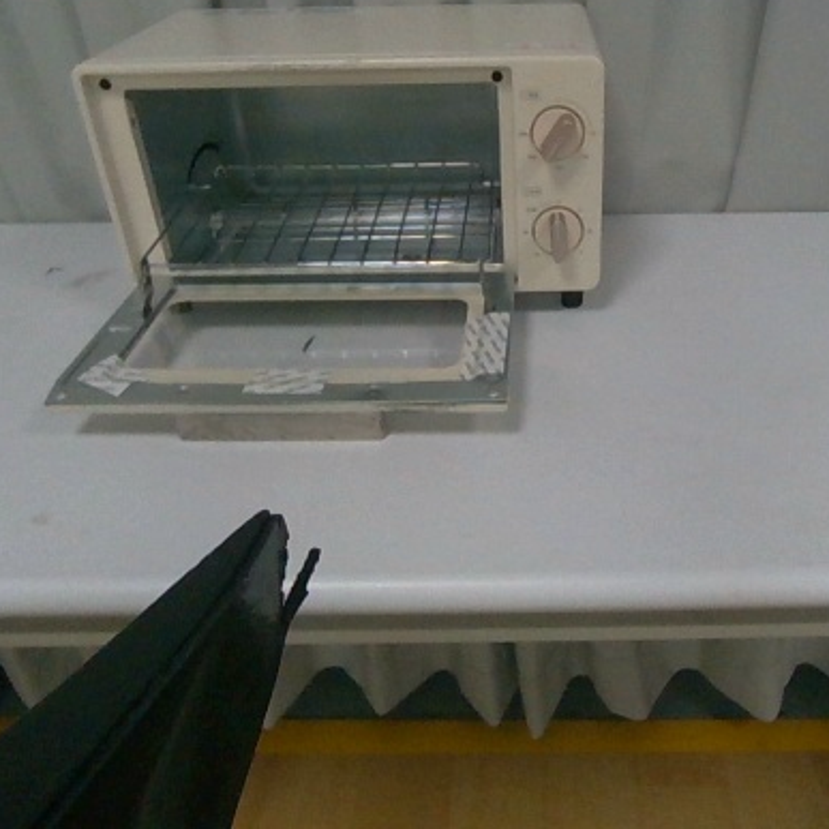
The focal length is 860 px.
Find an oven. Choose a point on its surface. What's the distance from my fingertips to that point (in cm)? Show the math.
Where the fingertips would meet: at (594, 516), depth ≈ 10.0 cm
Oven: at (339, 185), depth ≈ 75.8 cm
Ahead = object depth - fingertip depth = 75.8 - 10.0 = 65.8 cm
Right of the fingertips ≈ -17.5 cm
Down from the fingertips ≈ -14.7 cm
Distance = √(ahead² + right² + down²) = √(65.8² + (-17.5)² + (-14.7)²) = 69.7 cm
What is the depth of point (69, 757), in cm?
6.4
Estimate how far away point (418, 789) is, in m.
1.021
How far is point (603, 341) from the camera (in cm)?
63.9
